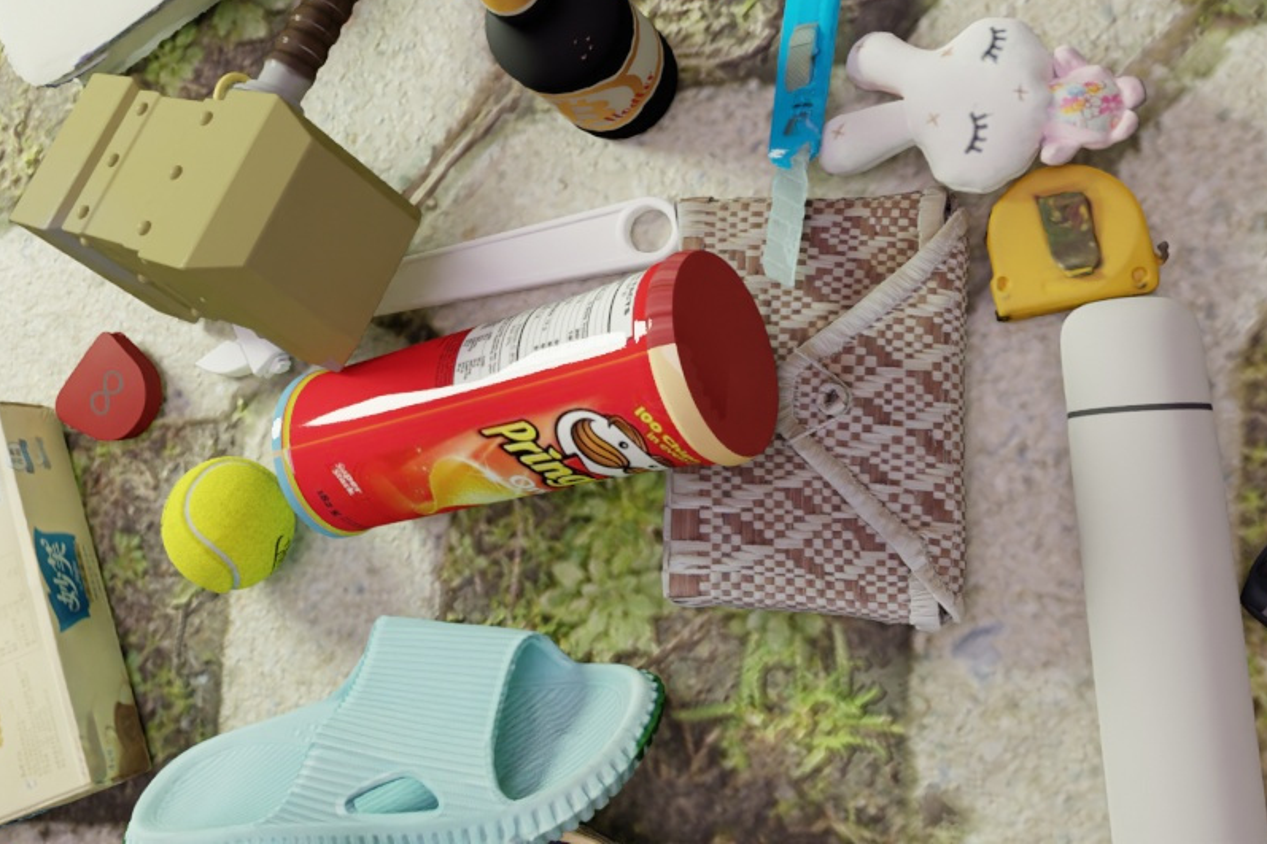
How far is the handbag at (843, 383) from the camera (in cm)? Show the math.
Opposite edges: (821, 197), (821, 613)
Physical size across the line of sight ≈ 17.7 cm
Size in pixels = 613 - 197 = 416 px
Focal length ≈ 1460 px
Distance = focal length * physical size / size in pixels = 1460 * 17.7 / 416 = 62.1 cm
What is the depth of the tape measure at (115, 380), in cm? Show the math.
Opposite edges: (135, 344), (74, 430)
Physical size across the line of sight ≈ 5.7 cm
Size in pixels = sqrt((135 - 74)^2 + (430 - 344)^2) = 105 px
Distance = focal length * physical size / size in pixels = 1460 * 5.7 / 105 = 79.3 cm
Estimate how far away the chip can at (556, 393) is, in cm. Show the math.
Opposite edges: (272, 440), (773, 348)
Physical size across the line of sight ≈ 22.1 cm
Size in pixels = sqrt((773 - 272)^2 + (440 - 348)^2) = 509 px
Distance = focal length * physical size / size in pixels = 1460 * 22.1 / 509 = 63.4 cm
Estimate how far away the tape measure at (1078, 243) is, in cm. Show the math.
Opposite edges: (986, 244), (1168, 245)
Physical size across the line of sight ≈ 7.4 cm
Size in pixels = sqrt((1168 - 986)^2 + (245 - 244)^2) = 182 px
Distance = focal length * physical size / size in pixels = 1460 * 7.4 / 182 = 59.4 cm
